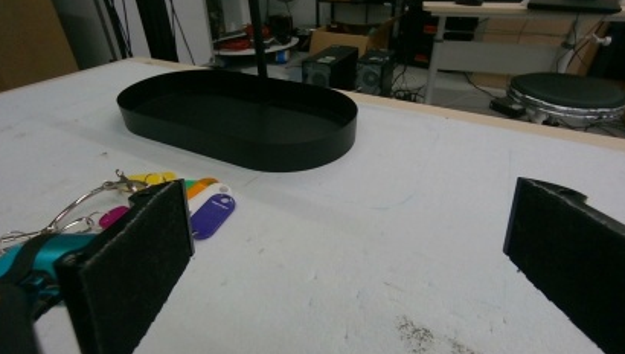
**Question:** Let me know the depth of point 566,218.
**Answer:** 7.3 centimetres.

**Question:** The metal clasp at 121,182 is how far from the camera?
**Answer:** 27.0 centimetres.

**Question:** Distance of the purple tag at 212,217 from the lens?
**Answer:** 24.7 centimetres.

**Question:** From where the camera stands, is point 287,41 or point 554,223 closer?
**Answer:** Point 554,223.

